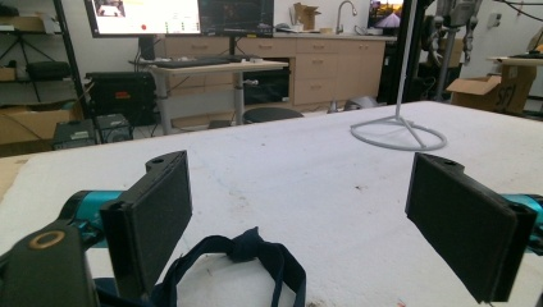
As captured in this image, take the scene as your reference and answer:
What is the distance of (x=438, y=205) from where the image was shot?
8.3 centimetres

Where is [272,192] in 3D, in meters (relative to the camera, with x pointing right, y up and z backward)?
(0.000, -0.037, -0.267)

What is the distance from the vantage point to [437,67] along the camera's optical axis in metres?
3.472

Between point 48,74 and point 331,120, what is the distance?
8.558 feet

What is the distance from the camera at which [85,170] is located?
304 millimetres

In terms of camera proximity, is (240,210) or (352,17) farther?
(352,17)

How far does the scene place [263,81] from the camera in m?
2.837

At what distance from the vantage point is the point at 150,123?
101.35 inches

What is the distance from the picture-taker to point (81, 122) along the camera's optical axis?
4.835 feet

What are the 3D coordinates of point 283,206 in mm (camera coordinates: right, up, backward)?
(10, -46, -243)

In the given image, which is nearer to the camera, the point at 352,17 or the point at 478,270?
the point at 478,270

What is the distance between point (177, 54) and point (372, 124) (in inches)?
88.13

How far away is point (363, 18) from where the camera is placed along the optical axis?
3.437 m

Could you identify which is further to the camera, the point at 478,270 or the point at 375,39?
the point at 375,39

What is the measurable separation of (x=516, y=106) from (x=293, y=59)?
75.60 inches

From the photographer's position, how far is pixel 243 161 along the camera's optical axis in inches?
13.10

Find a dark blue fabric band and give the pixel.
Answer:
(245, 247)

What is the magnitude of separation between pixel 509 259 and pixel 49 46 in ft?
10.667
